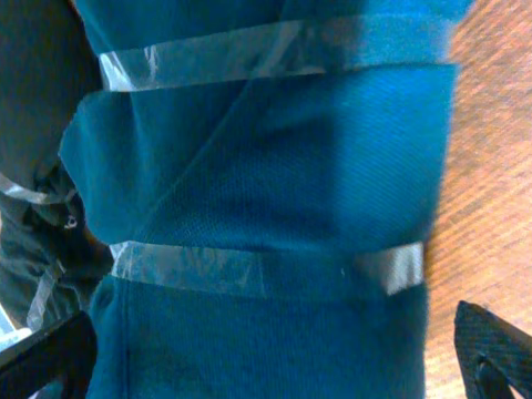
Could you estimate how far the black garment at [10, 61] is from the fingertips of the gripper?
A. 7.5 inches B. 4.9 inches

A.

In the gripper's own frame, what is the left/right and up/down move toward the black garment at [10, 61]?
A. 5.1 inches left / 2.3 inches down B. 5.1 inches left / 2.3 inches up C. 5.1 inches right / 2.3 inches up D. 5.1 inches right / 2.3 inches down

B.

